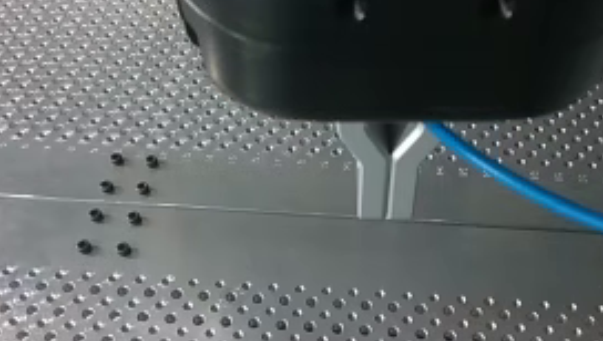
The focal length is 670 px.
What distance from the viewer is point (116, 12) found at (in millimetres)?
729

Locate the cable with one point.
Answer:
[577, 218]

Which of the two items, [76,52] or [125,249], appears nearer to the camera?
[125,249]

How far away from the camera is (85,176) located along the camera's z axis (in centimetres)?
58.1

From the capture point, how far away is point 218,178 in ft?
1.89

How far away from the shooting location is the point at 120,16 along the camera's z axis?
72.5cm

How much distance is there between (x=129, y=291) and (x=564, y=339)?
318 millimetres

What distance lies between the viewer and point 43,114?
63.1 cm

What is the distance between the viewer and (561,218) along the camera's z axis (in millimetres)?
541

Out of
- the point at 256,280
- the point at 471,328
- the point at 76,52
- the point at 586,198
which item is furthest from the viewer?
the point at 76,52

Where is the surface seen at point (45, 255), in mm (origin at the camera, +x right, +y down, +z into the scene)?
(-197, 66, 530)

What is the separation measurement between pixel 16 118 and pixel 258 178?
0.768 ft

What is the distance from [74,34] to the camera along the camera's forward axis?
70.6 centimetres

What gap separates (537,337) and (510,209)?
115mm

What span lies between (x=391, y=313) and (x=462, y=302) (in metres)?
0.05

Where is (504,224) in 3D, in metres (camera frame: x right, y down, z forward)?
(0.164, 0.044, 0.537)

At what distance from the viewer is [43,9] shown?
0.73 meters
